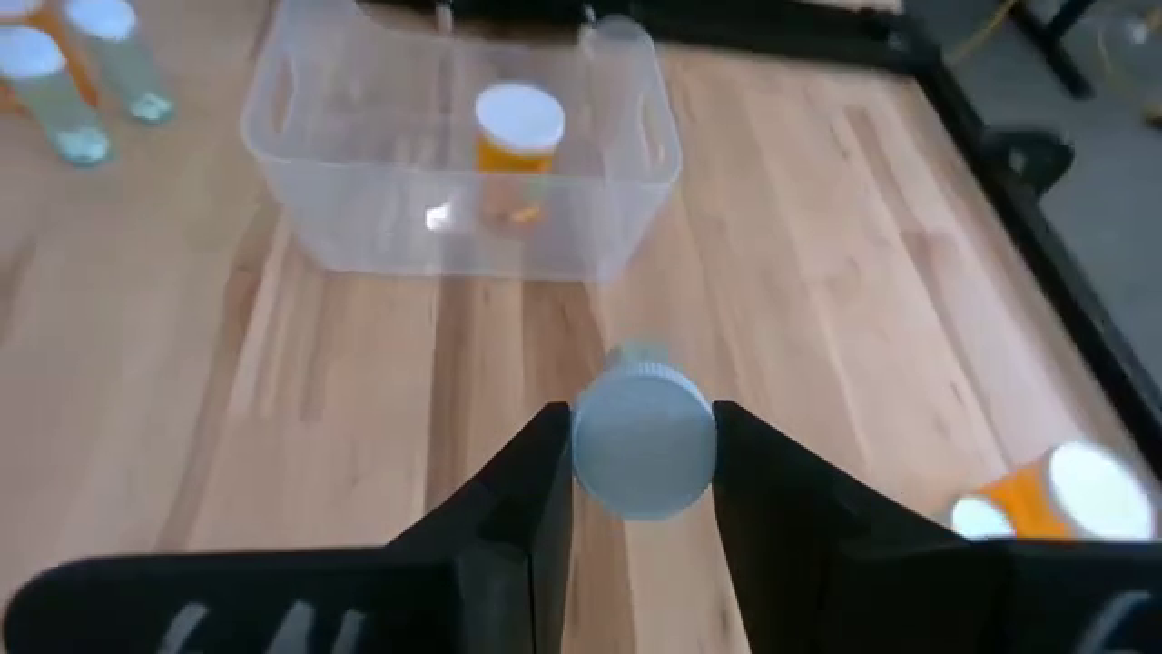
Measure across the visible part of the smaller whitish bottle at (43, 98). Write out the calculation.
Actual size ≈ 2.5 cm
Edge pixels: (26, 108), (73, 81)
Size in pixels = √((73 - 26)² + (108 - 81)²) = 54 px
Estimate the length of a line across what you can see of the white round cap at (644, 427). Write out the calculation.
Actual size ≈ 2.6 cm
Edge pixels: (644, 364), (644, 518)
Size in pixels = 518 - 364 = 154 px
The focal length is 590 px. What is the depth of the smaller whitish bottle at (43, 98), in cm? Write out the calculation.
Distance = focal length · actual size / size in pixels = 590 · 2.5 / 54 = 27.3 cm
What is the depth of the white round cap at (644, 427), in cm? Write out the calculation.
Distance = focal length · actual size / size in pixels = 590 · 2.6 / 154 = 10.0 cm
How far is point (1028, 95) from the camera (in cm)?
236.5
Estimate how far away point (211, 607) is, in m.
0.035
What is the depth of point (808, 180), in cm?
41.7
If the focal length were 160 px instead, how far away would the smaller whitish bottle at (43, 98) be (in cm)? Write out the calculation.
Distance = focal length · actual size / size in pixels = 160 · 2.5 / 54 = 7.4 cm
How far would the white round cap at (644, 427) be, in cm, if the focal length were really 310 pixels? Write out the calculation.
Distance = focal length · actual size / size in pixels = 310 · 2.6 / 154 = 5.2 cm
